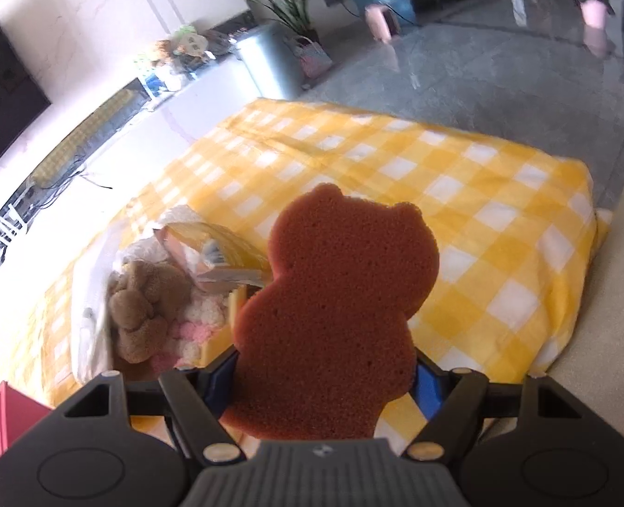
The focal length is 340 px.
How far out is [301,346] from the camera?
11.9cm

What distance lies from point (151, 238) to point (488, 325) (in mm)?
285

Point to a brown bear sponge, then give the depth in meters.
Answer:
(340,305), 0.125 meters

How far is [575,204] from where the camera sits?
21.9 centimetres

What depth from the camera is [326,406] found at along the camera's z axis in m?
0.109

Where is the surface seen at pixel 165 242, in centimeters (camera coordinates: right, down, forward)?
(-13.0, -1.1, 29.0)

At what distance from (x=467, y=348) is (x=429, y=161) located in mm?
187

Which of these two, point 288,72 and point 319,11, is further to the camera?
point 319,11

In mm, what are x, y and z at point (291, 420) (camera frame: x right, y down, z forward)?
(-7, 56, 108)

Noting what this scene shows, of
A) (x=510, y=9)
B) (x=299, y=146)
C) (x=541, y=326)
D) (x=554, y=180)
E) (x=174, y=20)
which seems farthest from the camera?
(x=510, y=9)

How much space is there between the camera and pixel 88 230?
1452mm

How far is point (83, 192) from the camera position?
53.93 inches

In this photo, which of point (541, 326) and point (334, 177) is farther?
point (334, 177)

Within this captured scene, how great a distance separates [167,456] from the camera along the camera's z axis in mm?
53

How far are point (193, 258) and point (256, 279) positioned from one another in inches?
2.25

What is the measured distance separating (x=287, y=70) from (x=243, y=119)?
3.715 feet

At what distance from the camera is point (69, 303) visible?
1.354 ft

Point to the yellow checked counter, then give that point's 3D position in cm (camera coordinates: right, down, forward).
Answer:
[492, 217], at (13.8, -2.9, 24.0)

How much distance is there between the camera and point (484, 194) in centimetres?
25.7
